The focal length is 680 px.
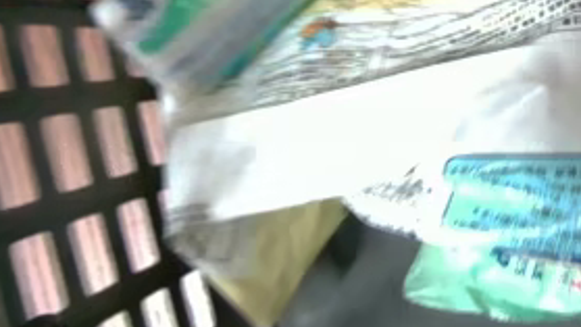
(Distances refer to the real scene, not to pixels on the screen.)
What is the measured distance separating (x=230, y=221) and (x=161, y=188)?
0.061 metres

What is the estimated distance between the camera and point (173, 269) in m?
0.277

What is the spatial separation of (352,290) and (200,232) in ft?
0.268

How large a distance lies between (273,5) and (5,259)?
4.47 inches

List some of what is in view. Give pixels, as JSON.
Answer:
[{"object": "large white-and-yellow pouch", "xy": [515, 96]}, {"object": "green packet", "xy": [504, 286]}, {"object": "pale blue printed panel", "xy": [557, 211]}]

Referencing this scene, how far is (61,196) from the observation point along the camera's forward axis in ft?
0.784

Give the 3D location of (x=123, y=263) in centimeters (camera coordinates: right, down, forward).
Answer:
(-5.8, 3.5, 25.7)

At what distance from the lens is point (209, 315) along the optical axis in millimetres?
289

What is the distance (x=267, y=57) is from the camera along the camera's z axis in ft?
0.760

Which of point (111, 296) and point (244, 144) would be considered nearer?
point (244, 144)

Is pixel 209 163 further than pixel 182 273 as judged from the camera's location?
No

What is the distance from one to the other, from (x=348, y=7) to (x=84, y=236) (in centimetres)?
11.9

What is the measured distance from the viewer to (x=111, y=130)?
260mm

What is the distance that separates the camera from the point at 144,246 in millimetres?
267

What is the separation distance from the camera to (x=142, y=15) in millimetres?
222

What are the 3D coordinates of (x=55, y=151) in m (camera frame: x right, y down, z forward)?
(-0.077, -0.005, 0.238)

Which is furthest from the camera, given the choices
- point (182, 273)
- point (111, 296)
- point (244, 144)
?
point (182, 273)

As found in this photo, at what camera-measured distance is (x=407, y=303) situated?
0.894ft
